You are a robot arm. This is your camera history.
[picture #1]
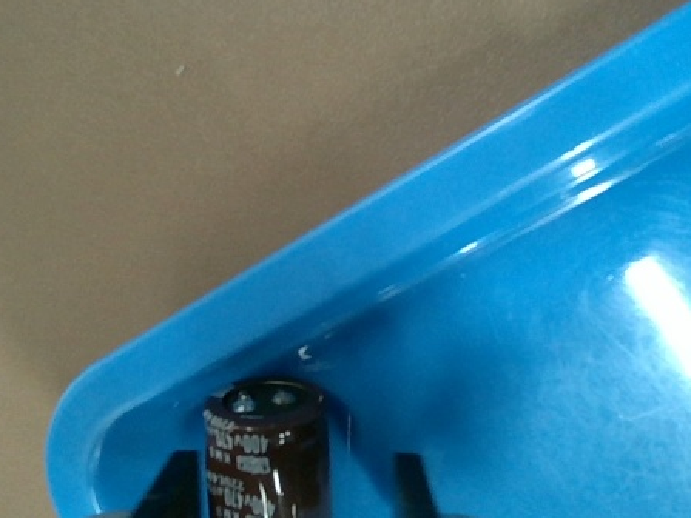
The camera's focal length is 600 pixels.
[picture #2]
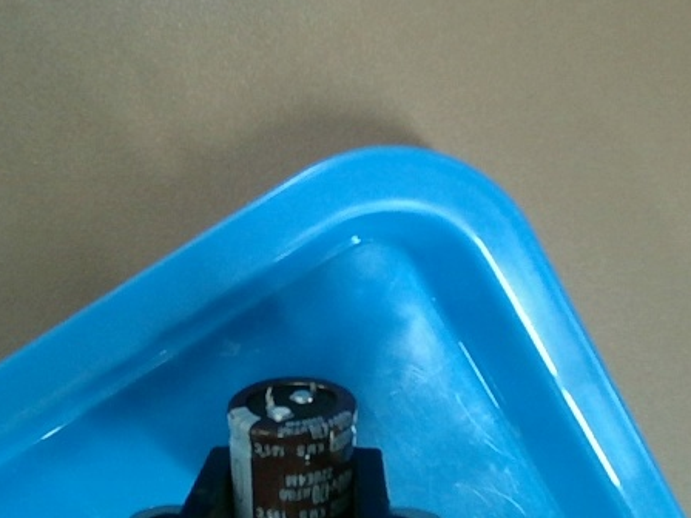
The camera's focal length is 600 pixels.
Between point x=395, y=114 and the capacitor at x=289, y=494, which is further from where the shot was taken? point x=395, y=114
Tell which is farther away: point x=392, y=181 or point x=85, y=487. point x=85, y=487
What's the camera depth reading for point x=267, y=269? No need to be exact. 127 millimeters
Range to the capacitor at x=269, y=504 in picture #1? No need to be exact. 133 millimeters
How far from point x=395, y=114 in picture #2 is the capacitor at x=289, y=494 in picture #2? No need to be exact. 96 millimeters
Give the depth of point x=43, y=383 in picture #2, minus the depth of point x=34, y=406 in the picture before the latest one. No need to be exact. -52 millimeters
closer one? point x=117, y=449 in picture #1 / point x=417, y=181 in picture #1 point x=417, y=181 in picture #1
